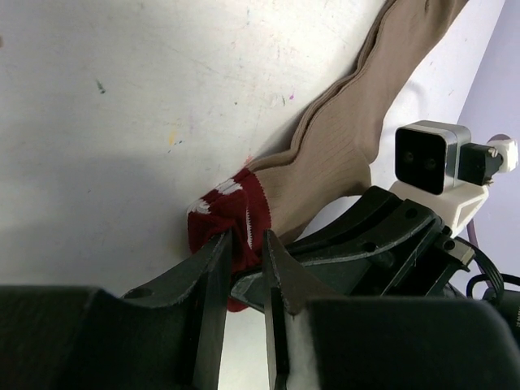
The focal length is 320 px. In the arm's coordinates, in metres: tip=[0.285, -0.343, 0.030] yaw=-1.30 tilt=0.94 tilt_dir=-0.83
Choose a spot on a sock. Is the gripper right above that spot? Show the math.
Sock: at (279, 192)
Spot straight below the gripper: (235, 229)
Gap right in the picture ≈ 0.040 m
Gap up in the picture ≈ 0.001 m
Picture right, in the arm's axes = (cos(yaw), sin(yaw)) = (cos(-1.30), sin(-1.30)) = (0.267, -0.964)
Picture up, in the arm's axes = (-sin(yaw), cos(yaw)) = (0.964, 0.267)
Move = gap right · picture right + gap up · picture up = 0.040 · (0.267, -0.964) + 0.001 · (0.964, 0.267) = (0.012, -0.038) m
New position = tip + move = (0.285, -0.343) + (0.012, -0.038) = (0.297, -0.381) m
Length of the move = √(0.012² + (-0.038)²) = 0.040 m
Lined up (within 0.02 m)? 0.040 ≥ 0.02, so no
